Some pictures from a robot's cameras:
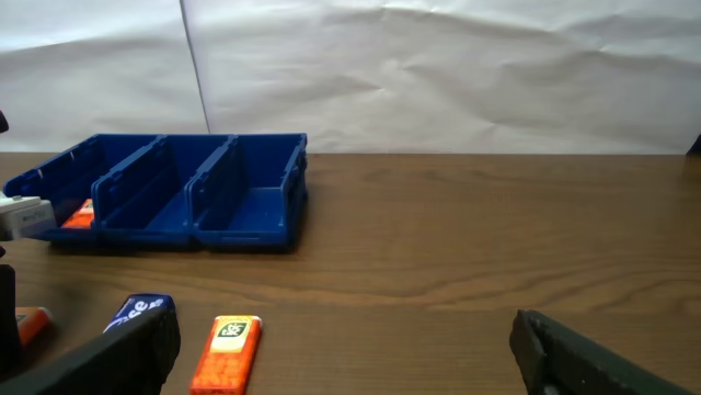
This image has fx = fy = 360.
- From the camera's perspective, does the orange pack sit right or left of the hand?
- left
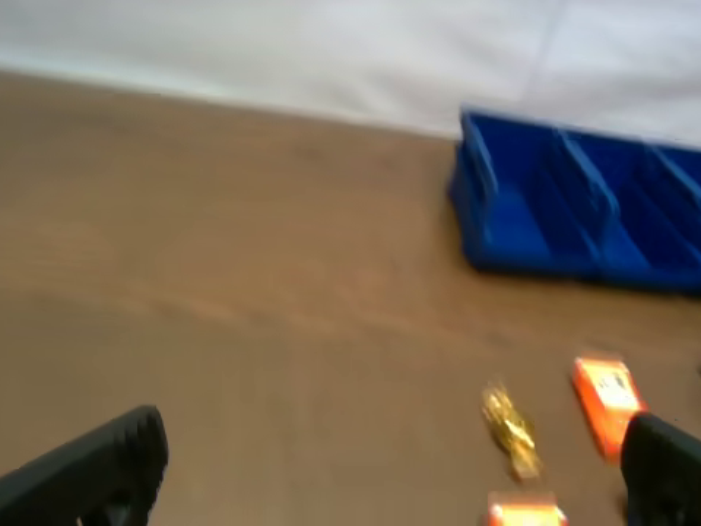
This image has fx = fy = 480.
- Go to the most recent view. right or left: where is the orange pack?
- right
